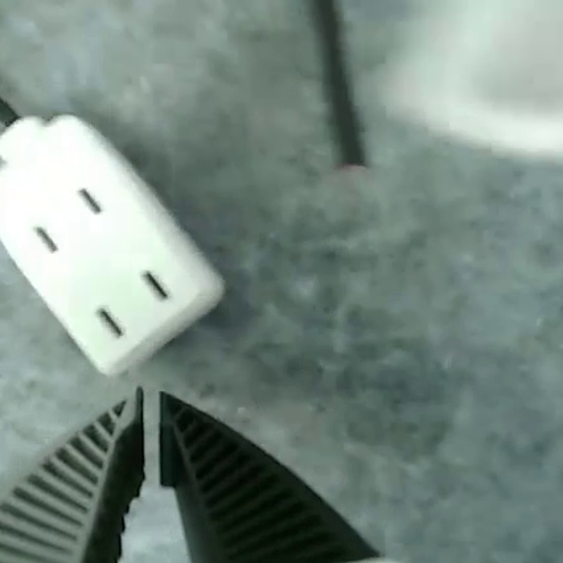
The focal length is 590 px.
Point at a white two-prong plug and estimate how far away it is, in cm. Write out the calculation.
Location: (86, 230)
Opposite edges: (7, 128), (171, 339)
Apparent span = sqrt((171 - 7)**2 + (339 - 128)**2) = 267 px
True span ~ 5.6 cm
Depth = focal length * true span / apparent span = 590 * 5.6 / 267 = 12.4 cm
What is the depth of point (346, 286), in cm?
13.2
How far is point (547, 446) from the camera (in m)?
0.128
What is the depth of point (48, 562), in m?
0.082
